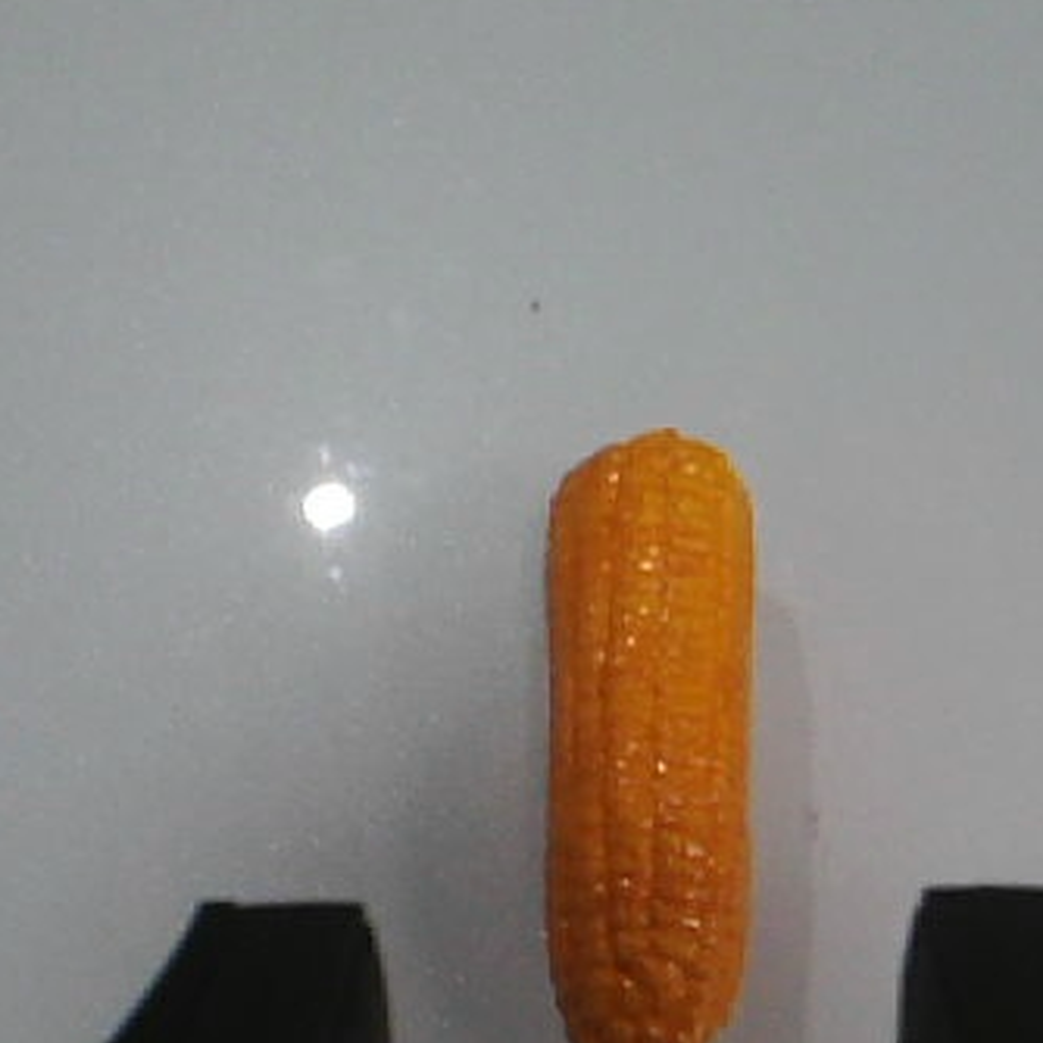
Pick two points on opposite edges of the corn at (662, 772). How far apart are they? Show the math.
Actual size ≈ 3.8 cm
Endpoints: (550, 771), (747, 774)
Size in the image = √((747 − 550)² + (774 − 771)²) = 197 px
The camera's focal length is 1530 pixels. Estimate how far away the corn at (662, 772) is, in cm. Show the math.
Depth = focal length × actual size ÷ size in the image = 1530 × 3.8 ÷ 197 = 29.5 cm
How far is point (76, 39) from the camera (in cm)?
43.8
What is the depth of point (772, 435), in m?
0.367
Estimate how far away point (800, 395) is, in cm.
37.2
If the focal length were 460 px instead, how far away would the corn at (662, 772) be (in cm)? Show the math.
Depth = focal length × actual size ÷ size in the image = 460 × 3.8 ÷ 197 = 8.9 cm
